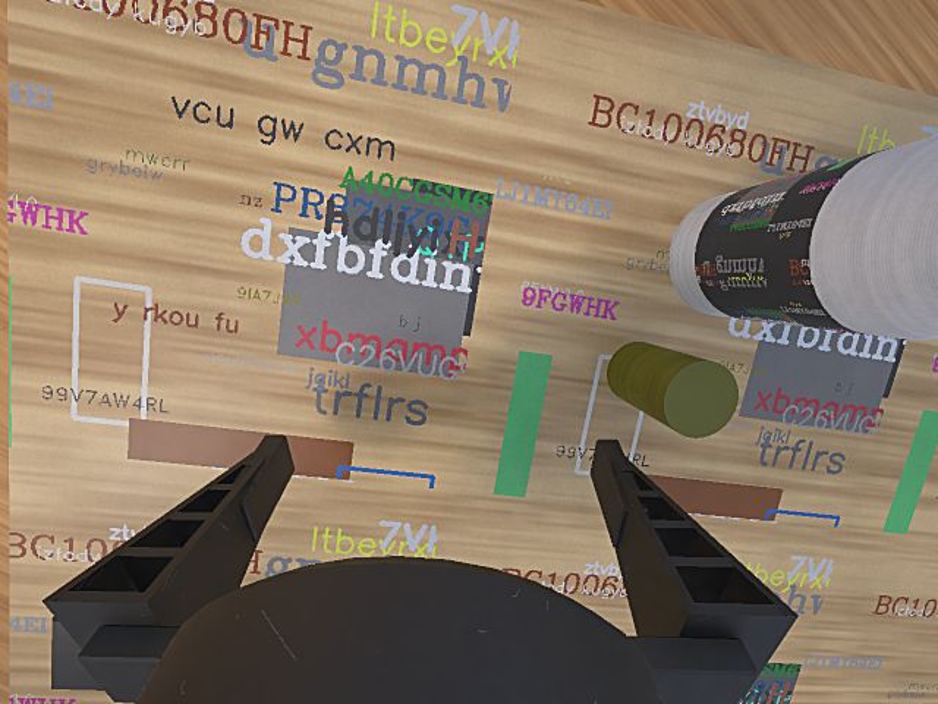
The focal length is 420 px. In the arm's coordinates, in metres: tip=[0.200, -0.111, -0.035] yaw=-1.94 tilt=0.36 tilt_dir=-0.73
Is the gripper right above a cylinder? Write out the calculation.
Cylinder: at (674, 387)
Where the gripper would land: (437, 424)
Error right in the picture ≈ 0.068 m
Error up in the picture ≈ 0.022 m
Picture right, in the arm's axes = (cos(yaw), sin(yaw)) = (cos(-1.94), sin(-1.94)) = (-0.361, -0.933)
Picture up, in the arm's axes = (-sin(yaw), cos(yaw)) = (0.933, -0.361)
Move = error right × picture right + error up × picture up = 0.068 × (-0.361, -0.933) + 0.022 × (0.933, -0.361) = (-0.004, -0.071) m
New position = tip + move = (0.200, -0.111) + (-0.004, -0.071) = (0.196, -0.182) m
Distance to move = √((-0.004)² + (-0.071)²) = 0.071 m
Lined up (within 0.02 m)? 0.071 ≥ 0.02, so no
